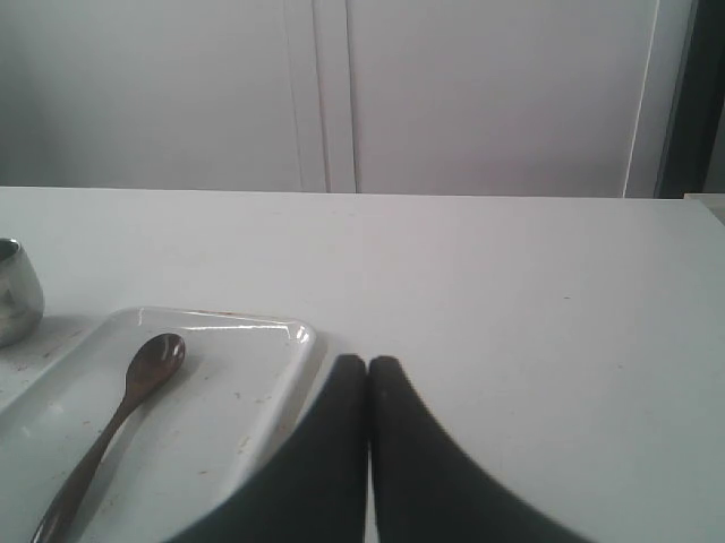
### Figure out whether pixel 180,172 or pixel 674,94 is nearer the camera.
pixel 674,94

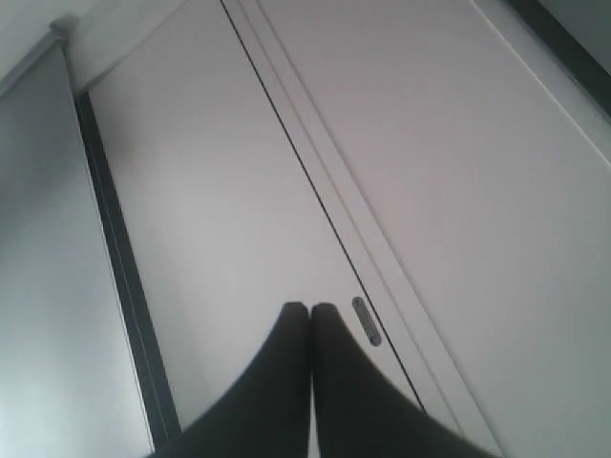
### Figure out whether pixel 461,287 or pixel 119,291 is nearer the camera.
pixel 461,287

